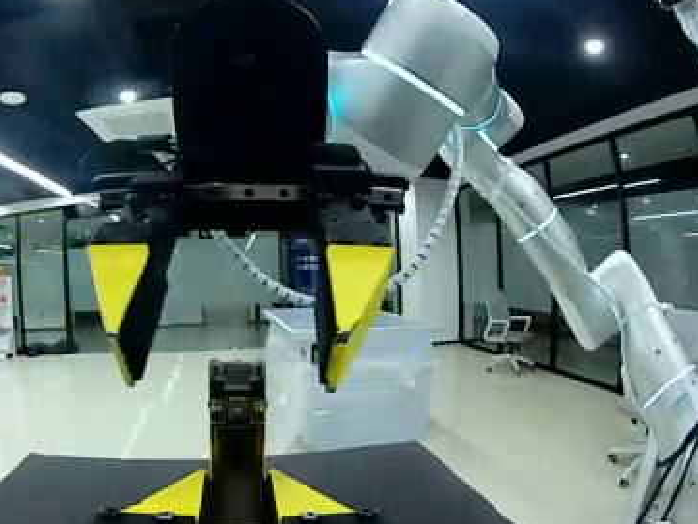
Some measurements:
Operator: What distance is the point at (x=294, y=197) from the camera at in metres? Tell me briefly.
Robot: Depth: 0.17 m.
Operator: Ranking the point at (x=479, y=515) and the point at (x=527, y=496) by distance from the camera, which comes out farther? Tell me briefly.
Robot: The point at (x=527, y=496) is further away.
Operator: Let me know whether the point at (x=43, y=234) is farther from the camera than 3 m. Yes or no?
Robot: Yes.
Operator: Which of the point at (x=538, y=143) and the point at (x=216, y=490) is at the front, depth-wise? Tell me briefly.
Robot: the point at (x=216, y=490)
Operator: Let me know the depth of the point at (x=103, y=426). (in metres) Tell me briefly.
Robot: The depth is 2.40 m.
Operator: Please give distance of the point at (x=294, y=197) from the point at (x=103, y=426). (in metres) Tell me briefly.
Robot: About 3.10 m apart.
